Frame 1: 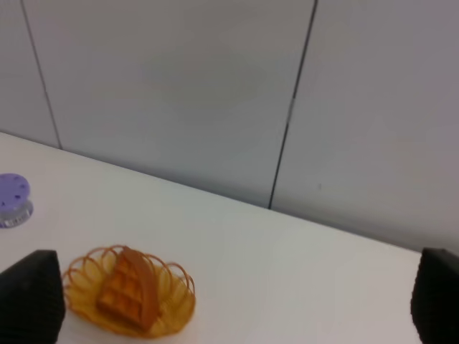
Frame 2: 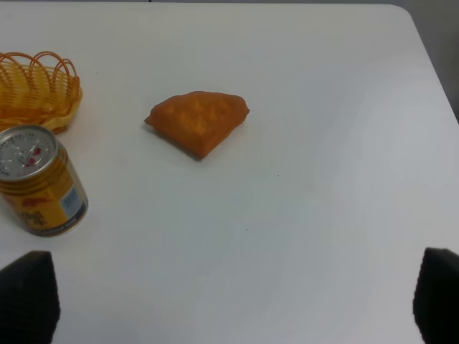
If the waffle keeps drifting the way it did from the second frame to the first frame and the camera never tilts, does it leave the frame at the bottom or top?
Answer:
Bottom.
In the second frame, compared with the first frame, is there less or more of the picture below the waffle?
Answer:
More.
